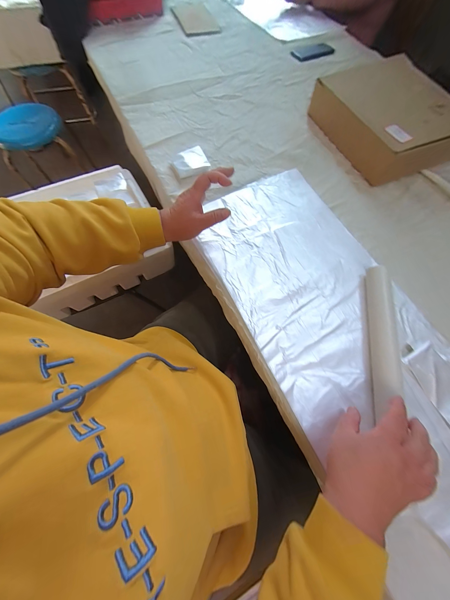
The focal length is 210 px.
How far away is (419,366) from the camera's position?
1.158 feet

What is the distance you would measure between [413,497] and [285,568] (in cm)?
16.4

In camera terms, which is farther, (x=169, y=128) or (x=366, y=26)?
(x=366, y=26)

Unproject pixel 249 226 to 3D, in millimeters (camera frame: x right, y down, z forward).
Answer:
(53, -160, 453)

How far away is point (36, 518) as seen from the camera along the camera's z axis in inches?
4.88

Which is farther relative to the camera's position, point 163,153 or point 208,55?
point 208,55

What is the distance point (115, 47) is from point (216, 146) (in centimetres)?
60.4

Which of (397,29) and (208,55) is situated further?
(397,29)

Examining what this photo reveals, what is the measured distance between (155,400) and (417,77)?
0.880m

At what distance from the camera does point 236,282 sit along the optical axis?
16.20 inches

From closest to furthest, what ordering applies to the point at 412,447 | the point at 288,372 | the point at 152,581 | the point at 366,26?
the point at 152,581 → the point at 412,447 → the point at 288,372 → the point at 366,26

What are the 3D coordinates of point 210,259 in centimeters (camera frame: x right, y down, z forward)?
(-2.9, -8.3, 42.7)

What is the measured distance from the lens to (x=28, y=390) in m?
0.161

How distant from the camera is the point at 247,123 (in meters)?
0.581

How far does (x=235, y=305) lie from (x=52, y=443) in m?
0.298

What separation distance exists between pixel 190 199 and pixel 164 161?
280 mm

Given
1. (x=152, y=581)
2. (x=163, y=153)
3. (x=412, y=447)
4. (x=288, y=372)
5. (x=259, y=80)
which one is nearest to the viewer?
(x=152, y=581)

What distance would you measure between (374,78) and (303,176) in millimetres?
299

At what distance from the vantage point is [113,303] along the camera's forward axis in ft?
3.389

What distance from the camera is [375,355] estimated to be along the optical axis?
362mm

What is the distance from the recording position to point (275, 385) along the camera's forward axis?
34.8cm

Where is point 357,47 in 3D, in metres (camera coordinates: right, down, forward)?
(0.457, -0.870, 0.722)

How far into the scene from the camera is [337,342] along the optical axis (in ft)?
1.230
